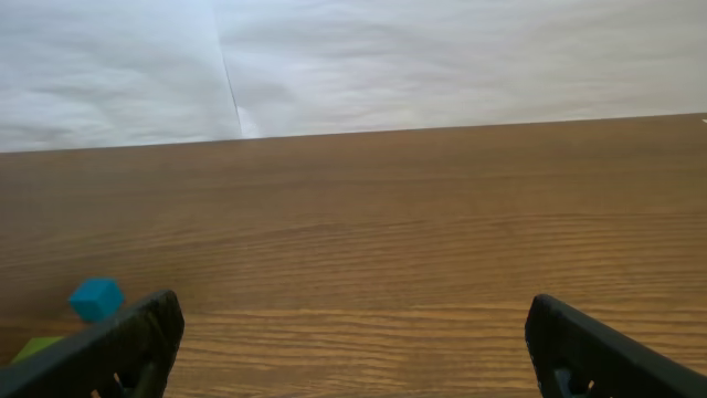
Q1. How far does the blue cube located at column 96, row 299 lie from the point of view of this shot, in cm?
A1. About 30.8 cm.

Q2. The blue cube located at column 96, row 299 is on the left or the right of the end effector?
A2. left

